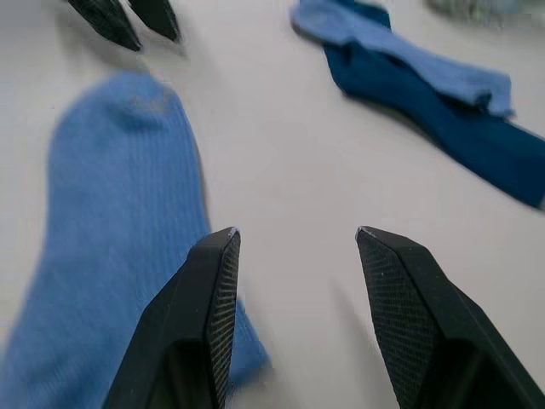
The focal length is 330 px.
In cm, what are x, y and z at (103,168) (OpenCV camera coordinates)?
(-8.8, -1.9, 17.3)

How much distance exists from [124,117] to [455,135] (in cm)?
22.8

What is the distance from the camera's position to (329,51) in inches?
11.57

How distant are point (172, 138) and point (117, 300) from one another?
0.320 ft

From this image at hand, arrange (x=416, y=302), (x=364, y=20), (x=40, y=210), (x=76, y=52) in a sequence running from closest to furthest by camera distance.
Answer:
1. (x=416, y=302)
2. (x=40, y=210)
3. (x=76, y=52)
4. (x=364, y=20)

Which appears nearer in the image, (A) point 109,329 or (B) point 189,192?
(A) point 109,329

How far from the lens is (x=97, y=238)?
14.8 cm

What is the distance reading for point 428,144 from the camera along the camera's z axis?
240 mm

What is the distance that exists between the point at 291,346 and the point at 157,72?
0.685ft

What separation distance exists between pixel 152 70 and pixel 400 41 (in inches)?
8.48

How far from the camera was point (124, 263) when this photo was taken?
0.14m

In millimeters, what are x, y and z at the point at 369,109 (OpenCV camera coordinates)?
(75, -73, 254)

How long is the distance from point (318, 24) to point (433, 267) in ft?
0.99

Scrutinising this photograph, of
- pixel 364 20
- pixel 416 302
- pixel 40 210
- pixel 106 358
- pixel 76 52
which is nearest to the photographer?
pixel 416 302

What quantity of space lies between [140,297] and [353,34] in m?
0.28

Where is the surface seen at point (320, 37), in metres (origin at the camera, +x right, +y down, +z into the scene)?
(0.047, -0.157, 0.310)

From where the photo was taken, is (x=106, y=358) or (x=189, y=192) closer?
(x=106, y=358)

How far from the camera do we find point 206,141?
0.671 ft

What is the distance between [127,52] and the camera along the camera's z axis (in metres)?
0.25

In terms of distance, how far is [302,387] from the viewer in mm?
122

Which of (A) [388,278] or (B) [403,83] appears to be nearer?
(A) [388,278]

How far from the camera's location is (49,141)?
18.8 centimetres

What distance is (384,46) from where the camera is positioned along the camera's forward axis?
286 mm
